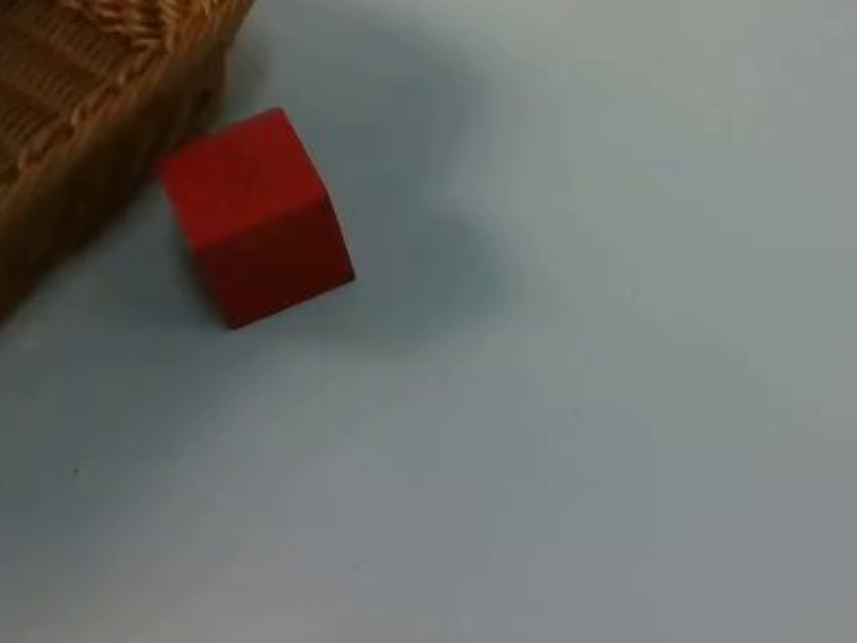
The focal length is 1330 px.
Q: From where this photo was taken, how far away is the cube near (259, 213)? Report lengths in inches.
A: I'd say 17.6 inches.
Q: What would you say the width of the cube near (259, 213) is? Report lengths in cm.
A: I'd estimate 4.8 centimeters.
